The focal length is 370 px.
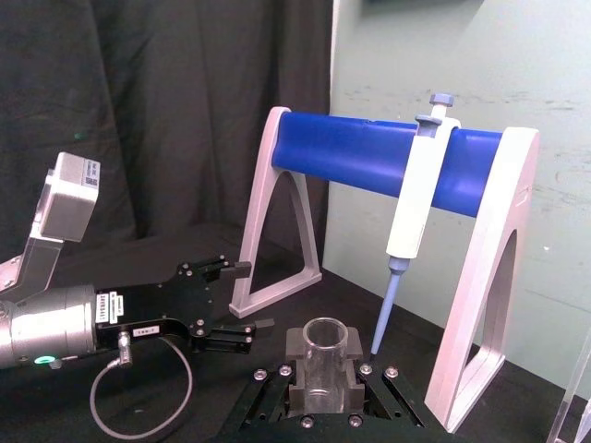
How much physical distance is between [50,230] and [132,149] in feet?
1.742

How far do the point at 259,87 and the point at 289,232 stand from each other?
0.370 metres

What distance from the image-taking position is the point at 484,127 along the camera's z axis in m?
0.664

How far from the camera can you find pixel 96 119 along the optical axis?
0.631m

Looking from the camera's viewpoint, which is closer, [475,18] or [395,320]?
[395,320]

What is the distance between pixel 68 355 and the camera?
29.1 cm

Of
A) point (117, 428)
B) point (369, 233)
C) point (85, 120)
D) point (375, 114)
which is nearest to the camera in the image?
point (117, 428)

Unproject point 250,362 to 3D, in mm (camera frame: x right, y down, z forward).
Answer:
(-52, 165, 428)

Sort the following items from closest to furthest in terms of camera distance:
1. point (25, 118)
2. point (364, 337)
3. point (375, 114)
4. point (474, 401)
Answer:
point (474, 401) < point (364, 337) < point (25, 118) < point (375, 114)

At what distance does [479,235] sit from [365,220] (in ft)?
2.149

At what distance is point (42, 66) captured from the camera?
0.557 meters

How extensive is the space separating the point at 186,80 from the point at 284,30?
0.241 meters

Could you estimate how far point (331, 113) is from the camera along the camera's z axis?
920 millimetres

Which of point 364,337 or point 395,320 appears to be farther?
point 395,320

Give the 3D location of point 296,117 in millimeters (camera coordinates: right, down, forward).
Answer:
(3, -125, 436)

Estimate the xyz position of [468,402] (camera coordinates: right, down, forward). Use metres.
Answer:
(0.177, 0.184, 0.366)

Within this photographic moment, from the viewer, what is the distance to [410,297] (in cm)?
90.0

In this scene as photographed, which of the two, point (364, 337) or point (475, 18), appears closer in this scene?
point (364, 337)

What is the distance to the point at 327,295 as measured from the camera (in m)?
0.570

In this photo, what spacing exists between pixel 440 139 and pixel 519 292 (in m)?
0.557

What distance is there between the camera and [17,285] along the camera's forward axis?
245 millimetres

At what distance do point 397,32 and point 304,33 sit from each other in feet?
0.653

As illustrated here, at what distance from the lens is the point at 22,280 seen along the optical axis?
24.3 cm
